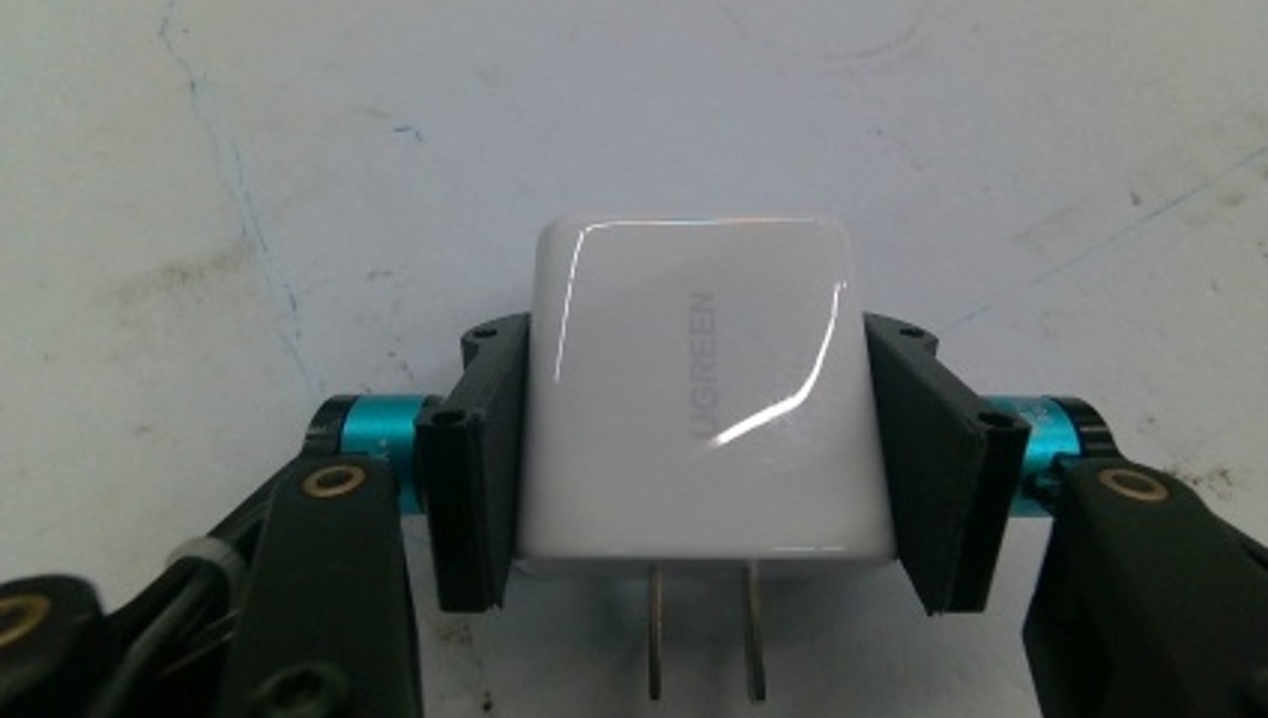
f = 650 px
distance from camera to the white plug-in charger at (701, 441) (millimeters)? 74 millimeters
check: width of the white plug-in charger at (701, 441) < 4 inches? yes
